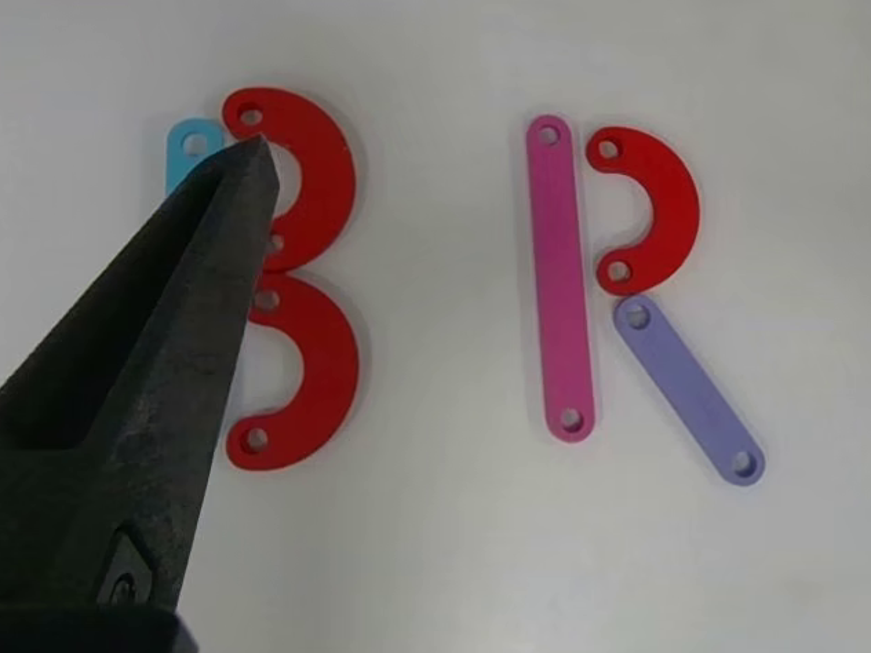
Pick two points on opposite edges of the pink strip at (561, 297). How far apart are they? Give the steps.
True size: about 13.1 cm
Opposite edges: (548, 114), (572, 442)
Size in pixels = sqrt((572 - 548)^2 + (442 - 114)^2) = 329 px
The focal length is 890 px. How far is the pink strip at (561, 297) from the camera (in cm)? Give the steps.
Distance from the camera = focal length * true size / size in pixels = 890 * 13.1 / 329 = 35.4 cm
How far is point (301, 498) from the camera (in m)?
0.325
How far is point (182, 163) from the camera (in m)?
0.333
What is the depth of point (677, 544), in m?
0.343
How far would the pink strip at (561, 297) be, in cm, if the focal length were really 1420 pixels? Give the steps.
Distance from the camera = focal length * true size / size in pixels = 1420 * 13.1 / 329 = 56.5 cm
